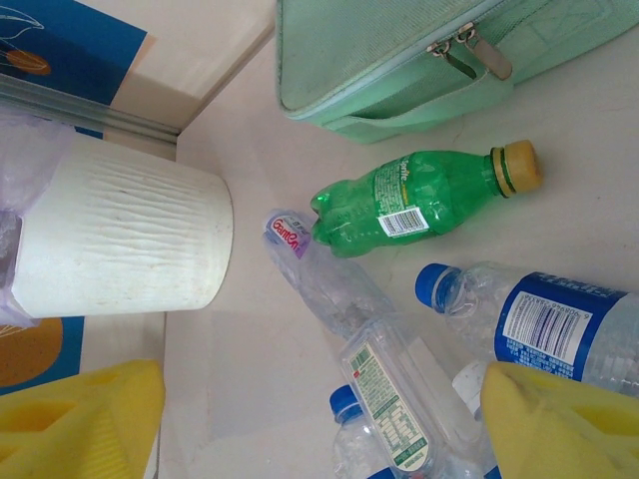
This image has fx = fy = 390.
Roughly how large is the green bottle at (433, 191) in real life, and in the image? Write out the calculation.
Physical size ~ 15.9 cm
Edge pixels: (315, 224), (536, 163)
Size in pixels = sqrt((536 - 315)**2 + (224 - 163)**2) = 229 px
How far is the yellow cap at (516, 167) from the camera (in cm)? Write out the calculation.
Physical size ~ 2.9 cm
Edge pixels: (510, 143), (523, 191)
Size in pixels = sqrt((523 - 510)**2 + (191 - 143)**2) = 50 px
Depth = focal length * physical size / size in pixels = 390 * 2.9 / 50 = 22.6 cm
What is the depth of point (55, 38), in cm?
59.1
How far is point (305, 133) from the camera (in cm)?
45.2
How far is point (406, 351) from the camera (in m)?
0.236
